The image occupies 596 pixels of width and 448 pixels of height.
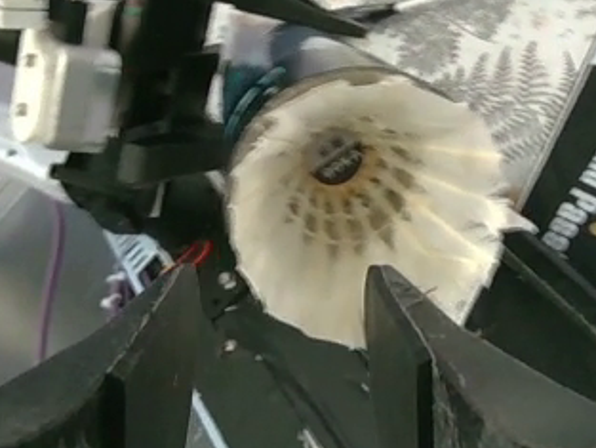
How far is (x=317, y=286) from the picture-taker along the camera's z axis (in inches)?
7.42

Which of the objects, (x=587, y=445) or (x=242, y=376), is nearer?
(x=587, y=445)

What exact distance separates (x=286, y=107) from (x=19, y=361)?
2.108 ft

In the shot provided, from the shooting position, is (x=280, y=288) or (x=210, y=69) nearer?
(x=280, y=288)

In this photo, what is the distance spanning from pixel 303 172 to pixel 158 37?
0.557ft

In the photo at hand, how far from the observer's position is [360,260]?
0.650ft

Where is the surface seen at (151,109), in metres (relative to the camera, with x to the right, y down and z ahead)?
(-0.074, -0.058, 0.372)

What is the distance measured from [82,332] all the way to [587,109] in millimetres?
477

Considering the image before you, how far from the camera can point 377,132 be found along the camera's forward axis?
200mm

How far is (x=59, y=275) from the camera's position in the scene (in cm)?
75.2

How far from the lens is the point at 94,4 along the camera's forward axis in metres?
0.314

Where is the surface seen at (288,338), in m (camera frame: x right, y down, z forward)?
(-0.007, 0.085, 0.562)

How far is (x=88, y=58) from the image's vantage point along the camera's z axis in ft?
0.910

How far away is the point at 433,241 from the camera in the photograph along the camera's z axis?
0.656 ft

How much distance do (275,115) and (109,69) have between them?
0.446 ft

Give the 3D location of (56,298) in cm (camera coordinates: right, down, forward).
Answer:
(-24.1, 7.3, 74.2)

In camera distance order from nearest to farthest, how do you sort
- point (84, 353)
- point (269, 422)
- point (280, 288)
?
point (84, 353) → point (280, 288) → point (269, 422)

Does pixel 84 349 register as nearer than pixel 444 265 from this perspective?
Yes

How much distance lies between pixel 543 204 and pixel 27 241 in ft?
1.846

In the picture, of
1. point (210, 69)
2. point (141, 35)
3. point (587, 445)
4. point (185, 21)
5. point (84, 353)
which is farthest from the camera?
point (210, 69)

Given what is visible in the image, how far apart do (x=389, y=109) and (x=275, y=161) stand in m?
0.032

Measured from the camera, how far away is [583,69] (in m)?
0.511

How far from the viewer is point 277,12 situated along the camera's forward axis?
14.09 inches
